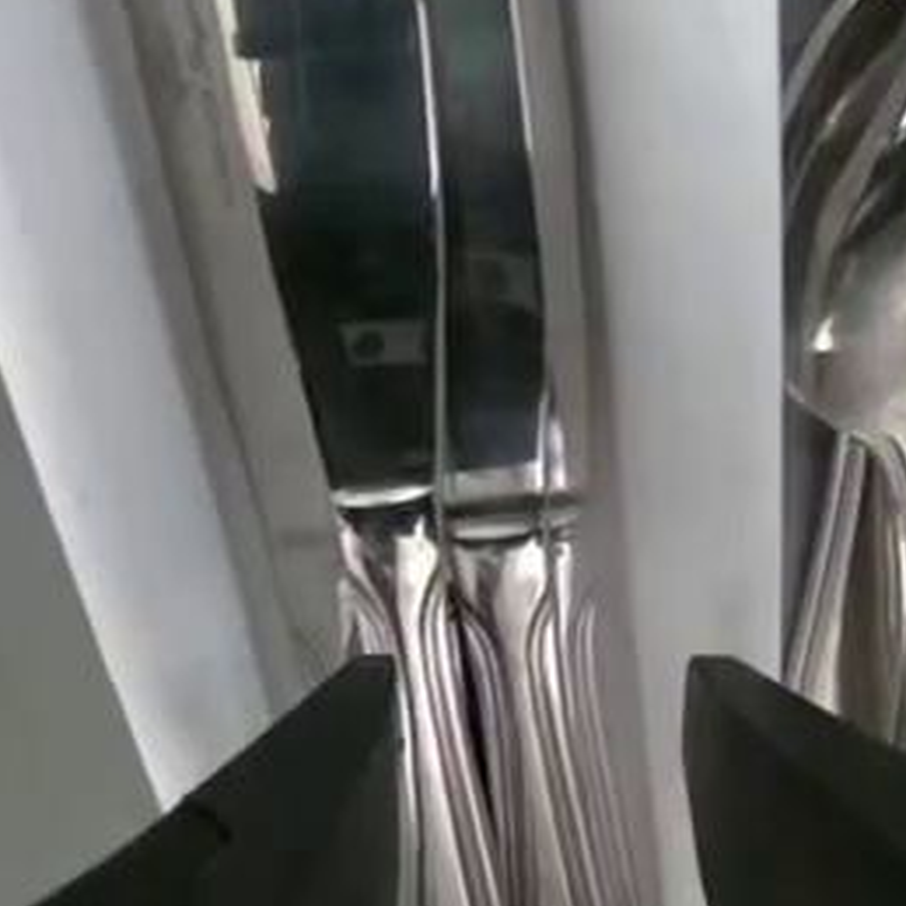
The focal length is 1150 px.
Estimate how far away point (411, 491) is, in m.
0.125
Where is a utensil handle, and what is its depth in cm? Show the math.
Pixel: (568, 876)
Endpoints: (502, 846), (619, 827)
Span in pixels = √((619 - 502)² + (846 - 827)²) = 119 px
Physical span ≈ 1.5 cm
Distance = focal length · physical span / span in pixels = 1150 · 1.5 / 119 = 14.5 cm
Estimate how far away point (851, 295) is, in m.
0.109
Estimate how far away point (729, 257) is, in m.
0.106
